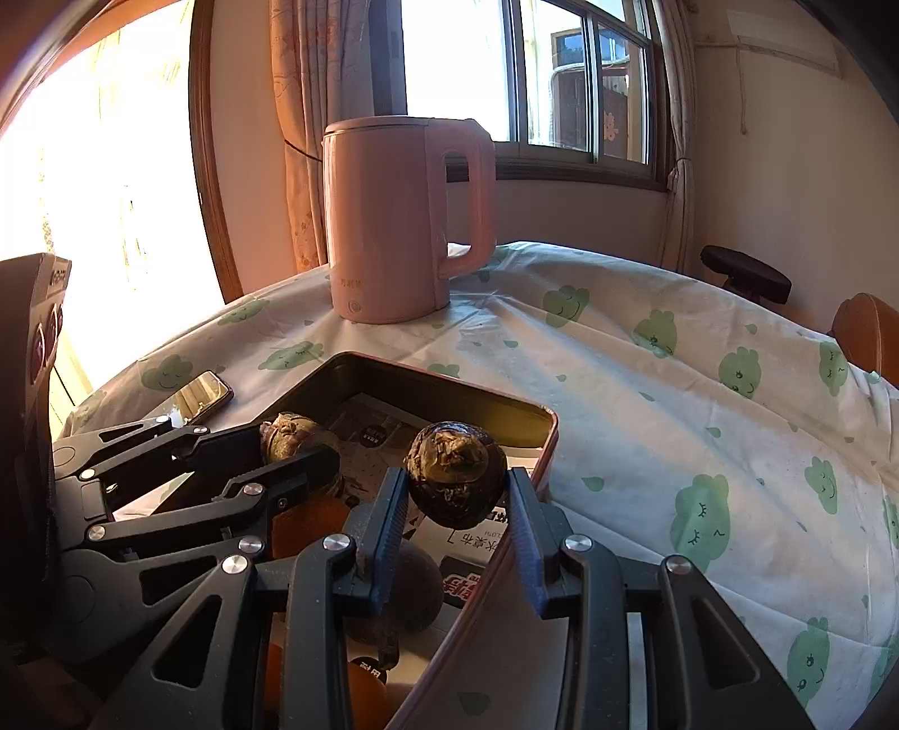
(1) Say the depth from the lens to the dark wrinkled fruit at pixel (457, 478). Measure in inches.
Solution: ~4.3in
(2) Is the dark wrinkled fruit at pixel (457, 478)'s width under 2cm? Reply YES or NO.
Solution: NO
